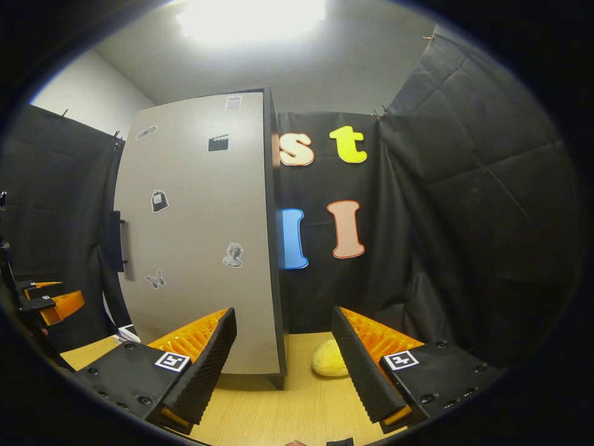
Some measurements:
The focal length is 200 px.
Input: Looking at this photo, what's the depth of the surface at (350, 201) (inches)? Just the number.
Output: 37.5
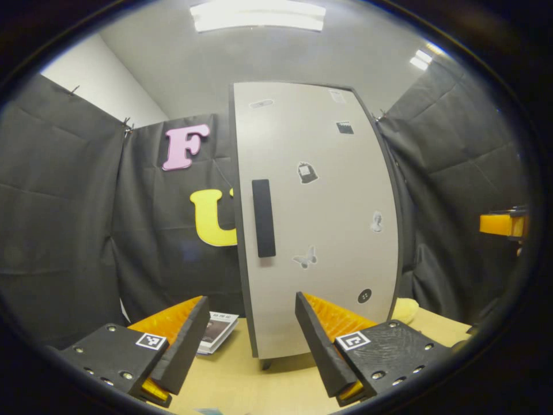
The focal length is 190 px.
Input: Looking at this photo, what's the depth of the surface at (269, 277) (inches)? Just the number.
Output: 14.1
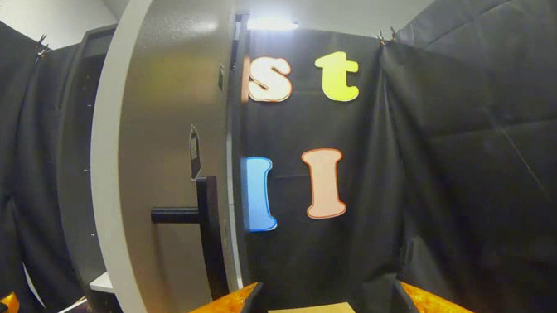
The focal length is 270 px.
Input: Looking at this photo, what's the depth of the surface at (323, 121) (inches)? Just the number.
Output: 41.9
